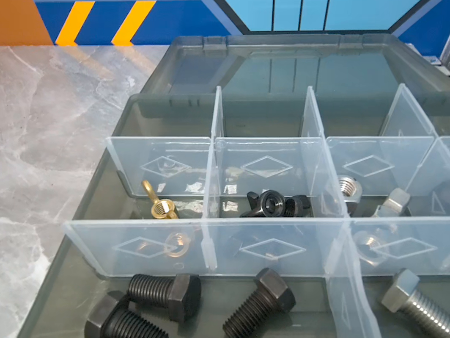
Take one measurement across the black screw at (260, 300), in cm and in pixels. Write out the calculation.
Physical span: about 4.1 cm
Opposite edges: (222, 328), (285, 283)
Apparent span = sqrt((285 - 222)^2 + (328 - 283)^2) = 77 px
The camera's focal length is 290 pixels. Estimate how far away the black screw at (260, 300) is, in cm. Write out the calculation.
Depth = focal length * physical span / apparent span = 290 * 4.1 / 77 = 15.4 cm
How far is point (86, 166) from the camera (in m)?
0.256
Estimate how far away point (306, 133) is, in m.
0.236
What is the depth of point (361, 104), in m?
0.236
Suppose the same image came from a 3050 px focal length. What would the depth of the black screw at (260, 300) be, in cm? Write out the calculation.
Depth = focal length * physical span / apparent span = 3050 * 4.1 / 77 = 162.4 cm
